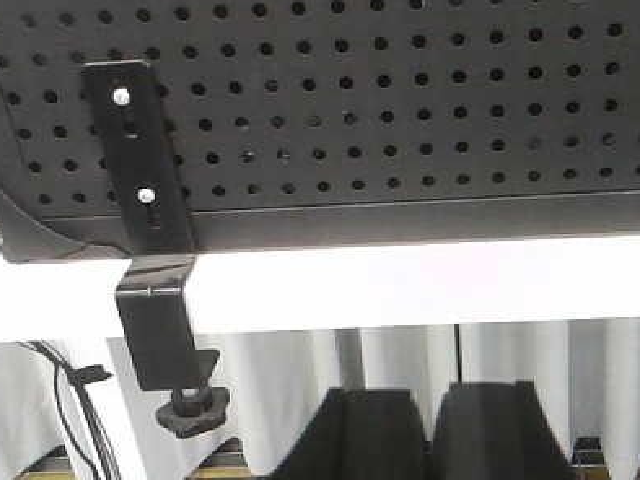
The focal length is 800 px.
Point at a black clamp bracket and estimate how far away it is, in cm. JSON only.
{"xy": [170, 362], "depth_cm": 37.4}
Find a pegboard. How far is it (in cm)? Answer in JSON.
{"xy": [375, 43], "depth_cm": 33.4}
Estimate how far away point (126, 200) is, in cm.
36.7
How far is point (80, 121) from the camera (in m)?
0.353
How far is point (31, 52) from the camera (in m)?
0.339
